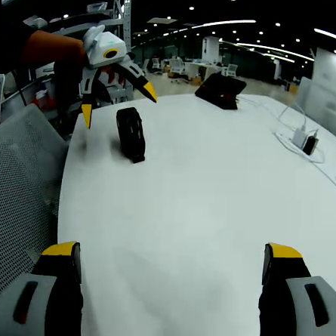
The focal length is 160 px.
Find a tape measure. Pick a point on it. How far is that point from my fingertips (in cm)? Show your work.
Where the fingertips would meet: at (177, 238), depth ≈ 12.5 cm
Tape measure: at (131, 133), depth ≈ 30.2 cm
Forward = object depth − fingertip depth = 30.2 − 12.5 = 17.7 cm
Right of the fingertips ≈ -8.6 cm
Down from the fingertips ≈ -12.4 cm
Total distance = √(forward² + right² + down²) = √(17.7² + (-8.6)² + (-12.4)²) = 23.3 cm
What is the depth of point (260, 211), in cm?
20.3
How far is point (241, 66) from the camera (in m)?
4.29
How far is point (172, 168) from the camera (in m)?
0.27
